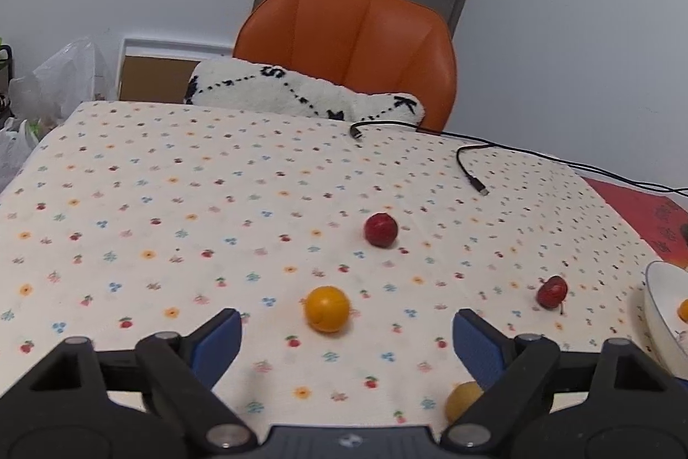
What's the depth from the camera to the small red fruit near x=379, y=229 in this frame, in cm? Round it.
30 centimeters.
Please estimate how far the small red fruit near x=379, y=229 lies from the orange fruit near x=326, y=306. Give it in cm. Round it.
10 centimeters.
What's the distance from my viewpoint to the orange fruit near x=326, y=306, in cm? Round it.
21 centimeters.
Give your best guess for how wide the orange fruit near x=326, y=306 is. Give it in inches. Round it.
1 inch.
